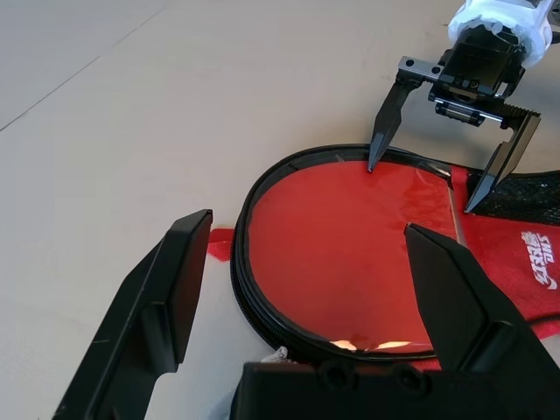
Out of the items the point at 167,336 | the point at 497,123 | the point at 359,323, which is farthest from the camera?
the point at 497,123

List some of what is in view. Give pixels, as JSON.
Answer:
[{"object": "mesh pocket", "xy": [516, 192]}]

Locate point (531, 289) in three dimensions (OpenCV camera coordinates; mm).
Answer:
(157, 48, 213)

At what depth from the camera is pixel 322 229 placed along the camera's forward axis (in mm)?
253

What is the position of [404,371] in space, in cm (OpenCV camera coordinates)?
(2.2, 2.8, 6.1)

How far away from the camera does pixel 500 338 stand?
7.7cm

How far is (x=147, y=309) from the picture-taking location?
0.08m

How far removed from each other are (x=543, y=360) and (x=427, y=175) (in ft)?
0.73

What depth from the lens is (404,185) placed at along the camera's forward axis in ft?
0.89

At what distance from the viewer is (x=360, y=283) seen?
0.23 meters

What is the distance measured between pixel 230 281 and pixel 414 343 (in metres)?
0.13

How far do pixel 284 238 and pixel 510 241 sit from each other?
0.15m

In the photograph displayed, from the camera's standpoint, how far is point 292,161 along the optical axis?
27.7 cm

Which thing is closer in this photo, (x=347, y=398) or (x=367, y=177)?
(x=347, y=398)

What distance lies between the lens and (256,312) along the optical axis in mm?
210

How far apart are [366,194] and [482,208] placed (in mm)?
84

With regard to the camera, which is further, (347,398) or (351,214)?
(351,214)

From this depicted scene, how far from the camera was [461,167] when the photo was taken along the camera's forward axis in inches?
10.74
